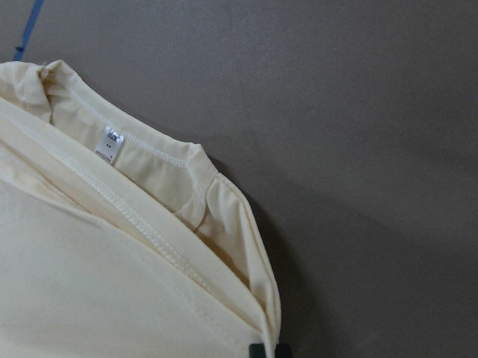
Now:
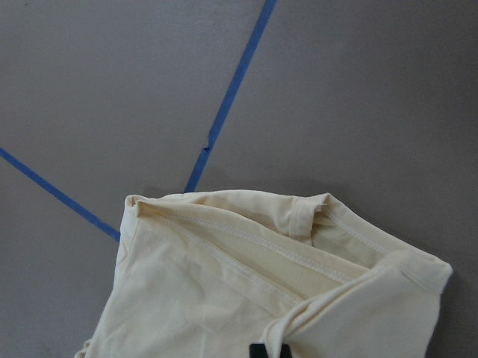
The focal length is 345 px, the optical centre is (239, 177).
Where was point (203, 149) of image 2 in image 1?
[17, 49]
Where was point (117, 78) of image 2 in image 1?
out of view
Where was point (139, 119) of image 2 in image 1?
out of view
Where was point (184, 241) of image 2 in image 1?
out of view
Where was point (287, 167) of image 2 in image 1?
[86, 60]
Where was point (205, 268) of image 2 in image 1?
out of view
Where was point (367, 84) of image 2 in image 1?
out of view
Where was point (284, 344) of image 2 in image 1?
out of view
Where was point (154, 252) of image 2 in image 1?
out of view
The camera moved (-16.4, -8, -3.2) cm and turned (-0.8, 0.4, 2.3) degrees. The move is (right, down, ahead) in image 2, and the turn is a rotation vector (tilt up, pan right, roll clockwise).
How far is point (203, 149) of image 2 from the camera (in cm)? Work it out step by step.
Match in image 1: (17, 49)
Lens distortion: small
With the camera's turn undone = (17, 49) rotated by (0.8, -0.4, -2.3) degrees = (7, 52)
Parallax in x = 7 - 203 = -196 px
Pixels from centre = 7 - 239 = -232 px
Depth = (focal length * move right - pixels from centre * move ahead) / parallax = (345 * (-16.4) - (-232) * (-3.2)) / (-196) = (-5658 - 742.4) / (-196) = -6400.4 / (-196) = 32.7 cm
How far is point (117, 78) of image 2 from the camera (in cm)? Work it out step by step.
Match in image 1: out of view, so can't triangulate
Depth by eye ≈ 37.2 cm
